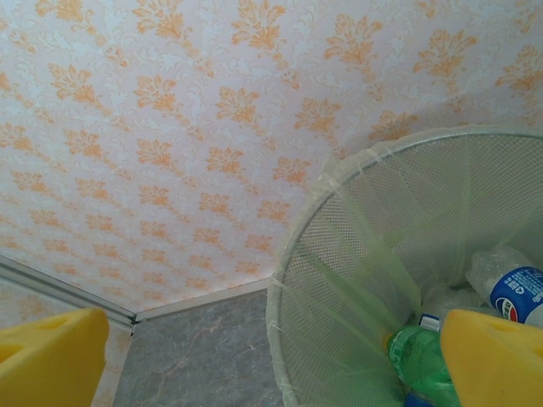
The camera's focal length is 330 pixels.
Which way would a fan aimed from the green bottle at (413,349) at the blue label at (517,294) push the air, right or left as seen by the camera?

Right

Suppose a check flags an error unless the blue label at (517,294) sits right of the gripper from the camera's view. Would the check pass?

Yes

